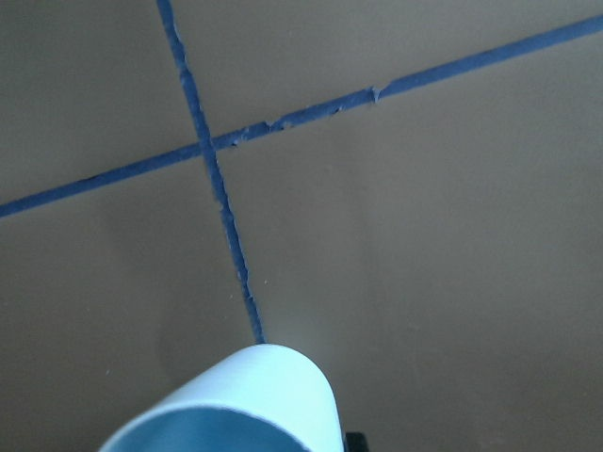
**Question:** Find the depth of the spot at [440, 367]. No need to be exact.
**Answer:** The camera is separated from the spot at [440, 367] by 325 mm.

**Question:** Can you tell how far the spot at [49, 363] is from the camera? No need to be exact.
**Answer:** Along the camera's viewing axis, the spot at [49, 363] is 358 mm out.

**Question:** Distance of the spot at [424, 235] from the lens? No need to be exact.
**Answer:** The spot at [424, 235] sits 303 mm from the camera.

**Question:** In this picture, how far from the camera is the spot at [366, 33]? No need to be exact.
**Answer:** The photo places the spot at [366, 33] at a depth of 281 mm.

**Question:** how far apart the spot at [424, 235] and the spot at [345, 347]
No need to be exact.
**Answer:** Taking depth into account, the spot at [424, 235] and the spot at [345, 347] are 101 mm apart.

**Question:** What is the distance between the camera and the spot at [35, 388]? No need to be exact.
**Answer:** The spot at [35, 388] is at a depth of 364 mm.

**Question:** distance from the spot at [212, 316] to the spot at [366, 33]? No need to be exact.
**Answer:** The spot at [366, 33] lies at a distance from the spot at [212, 316] of about 228 mm.

